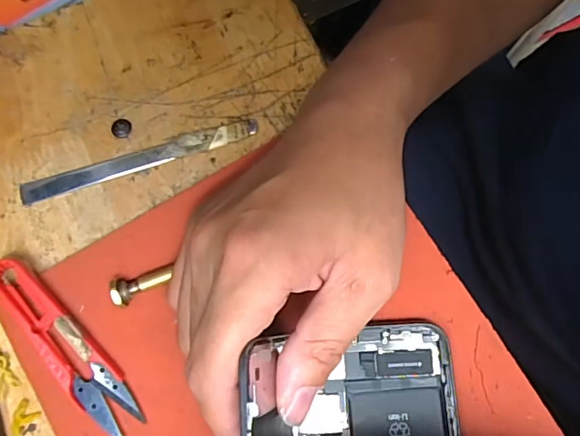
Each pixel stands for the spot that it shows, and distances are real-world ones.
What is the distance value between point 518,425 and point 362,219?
136 millimetres

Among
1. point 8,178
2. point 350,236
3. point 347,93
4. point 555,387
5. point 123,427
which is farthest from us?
point 555,387

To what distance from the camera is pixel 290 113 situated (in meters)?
0.261

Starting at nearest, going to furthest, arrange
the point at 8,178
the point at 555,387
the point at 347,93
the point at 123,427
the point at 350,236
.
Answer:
1. the point at 350,236
2. the point at 347,93
3. the point at 123,427
4. the point at 8,178
5. the point at 555,387

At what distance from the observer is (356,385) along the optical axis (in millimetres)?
225

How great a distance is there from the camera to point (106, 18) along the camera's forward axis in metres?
0.270

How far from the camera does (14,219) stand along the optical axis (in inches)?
9.80

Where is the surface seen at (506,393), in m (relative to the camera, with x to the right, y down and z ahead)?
(0.104, 0.084, 0.228)

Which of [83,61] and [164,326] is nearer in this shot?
[164,326]

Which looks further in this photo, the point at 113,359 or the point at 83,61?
the point at 83,61

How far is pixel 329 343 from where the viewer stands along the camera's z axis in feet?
0.597

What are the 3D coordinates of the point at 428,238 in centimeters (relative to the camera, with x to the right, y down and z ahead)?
(7.0, 1.1, 24.1)

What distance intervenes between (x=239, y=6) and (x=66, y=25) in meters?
0.098

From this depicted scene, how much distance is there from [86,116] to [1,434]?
0.539 feet

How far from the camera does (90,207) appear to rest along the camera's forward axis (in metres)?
0.251

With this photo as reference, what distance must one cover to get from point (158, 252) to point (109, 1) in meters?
0.150

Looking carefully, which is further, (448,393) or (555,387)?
(555,387)

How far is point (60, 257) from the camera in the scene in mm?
245

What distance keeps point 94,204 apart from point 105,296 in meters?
0.050

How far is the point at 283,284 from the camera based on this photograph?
0.163m

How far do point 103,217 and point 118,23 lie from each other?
112 millimetres

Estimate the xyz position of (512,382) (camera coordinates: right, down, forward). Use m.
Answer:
(0.107, 0.079, 0.229)

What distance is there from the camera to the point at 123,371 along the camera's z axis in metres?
0.227
